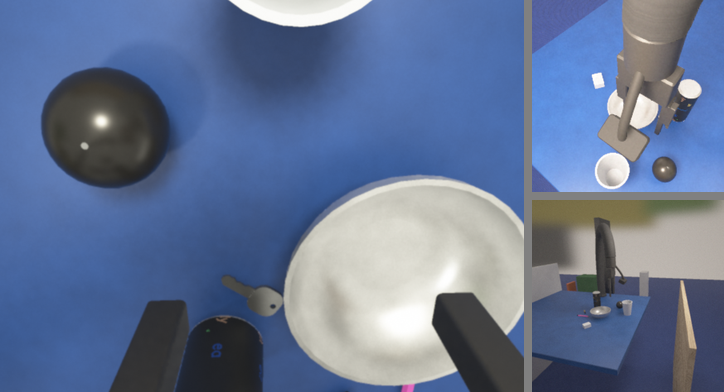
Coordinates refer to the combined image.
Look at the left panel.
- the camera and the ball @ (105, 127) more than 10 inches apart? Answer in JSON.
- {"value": false}
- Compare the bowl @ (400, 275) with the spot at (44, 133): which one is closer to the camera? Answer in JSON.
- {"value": "spot at (44, 133)"}
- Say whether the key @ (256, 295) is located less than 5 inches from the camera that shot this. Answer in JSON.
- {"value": false}
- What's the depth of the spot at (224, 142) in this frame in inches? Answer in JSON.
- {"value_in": 8.8}
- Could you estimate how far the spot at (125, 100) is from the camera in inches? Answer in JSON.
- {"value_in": 6.7}
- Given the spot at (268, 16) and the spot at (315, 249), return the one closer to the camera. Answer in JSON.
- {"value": "spot at (268, 16)"}
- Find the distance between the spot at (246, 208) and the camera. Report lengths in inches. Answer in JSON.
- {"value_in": 9.4}
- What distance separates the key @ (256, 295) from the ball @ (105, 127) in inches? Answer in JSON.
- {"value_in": 5.8}
